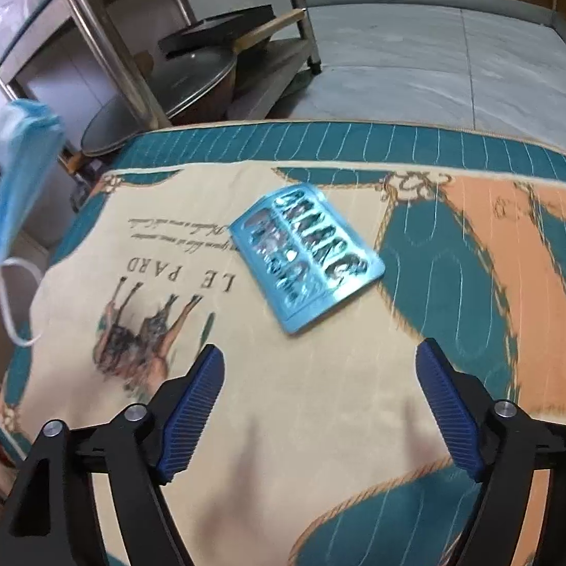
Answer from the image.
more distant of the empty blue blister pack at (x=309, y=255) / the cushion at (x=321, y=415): empty blue blister pack
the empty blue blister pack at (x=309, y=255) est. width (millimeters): 66
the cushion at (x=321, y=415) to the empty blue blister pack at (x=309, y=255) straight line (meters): 0.092
